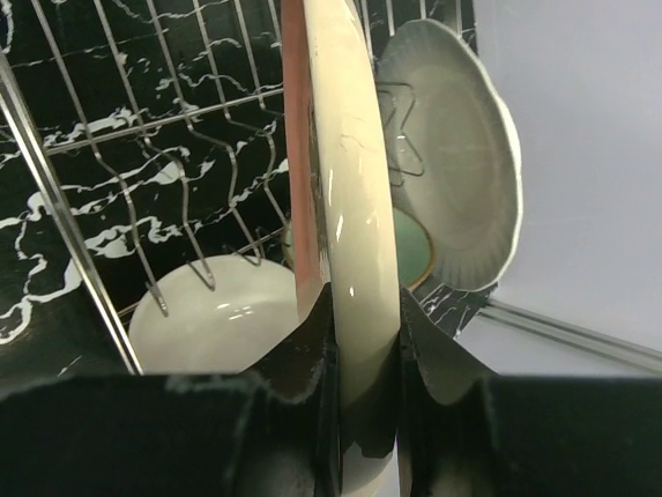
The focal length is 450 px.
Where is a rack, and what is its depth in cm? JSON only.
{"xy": [19, 116], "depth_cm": 22.2}
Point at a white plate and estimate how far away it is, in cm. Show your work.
Location: (466, 197)
Edge pixels: (436, 21), (472, 290)
Span in pixels = √((472 - 436)² + (290 - 21)²) = 271 px
Actual span ≈ 19.3 cm
Depth = focal length · actual span / span in pixels = 450 · 19.3 / 271 = 32.0 cm
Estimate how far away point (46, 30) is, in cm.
25.3
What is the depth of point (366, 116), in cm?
9.2
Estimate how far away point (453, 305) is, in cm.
68.7
